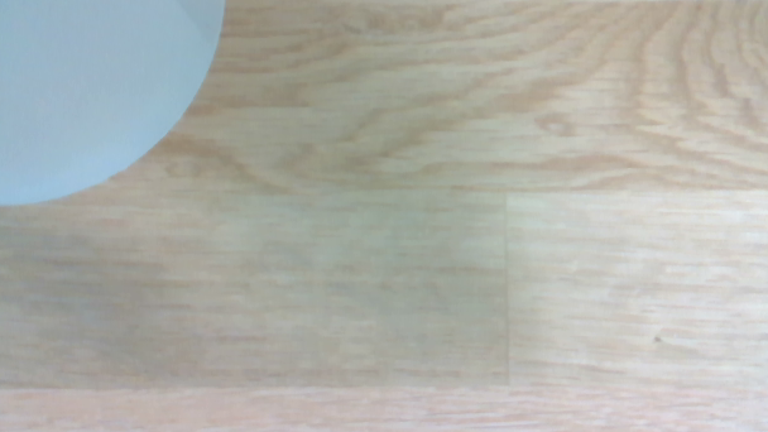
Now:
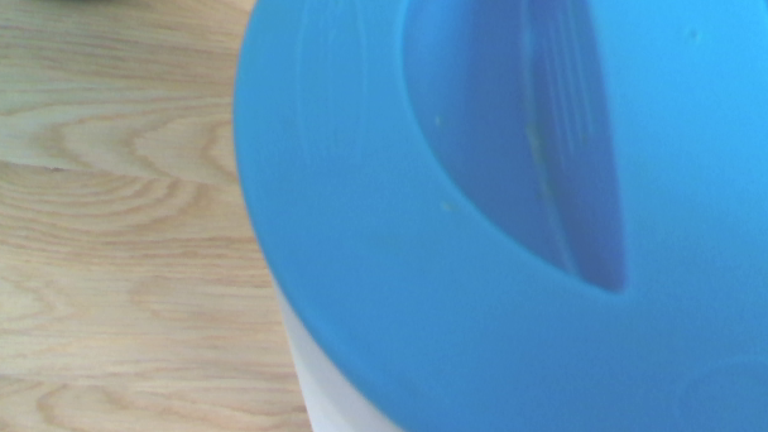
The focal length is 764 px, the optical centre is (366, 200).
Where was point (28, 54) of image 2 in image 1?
out of view
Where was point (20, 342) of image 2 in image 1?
out of view
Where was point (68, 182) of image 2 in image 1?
out of view
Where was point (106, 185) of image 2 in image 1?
out of view
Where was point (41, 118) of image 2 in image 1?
out of view
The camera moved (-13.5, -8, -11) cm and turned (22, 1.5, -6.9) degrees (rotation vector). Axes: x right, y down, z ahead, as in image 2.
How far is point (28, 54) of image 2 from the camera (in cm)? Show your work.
Same point in image 1: out of view, so can't triangulate
Estimated depth ~ 39.8 cm
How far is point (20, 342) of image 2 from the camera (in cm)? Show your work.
Same point in image 1: out of view, so can't triangulate
Estimated depth ~ 33.7 cm
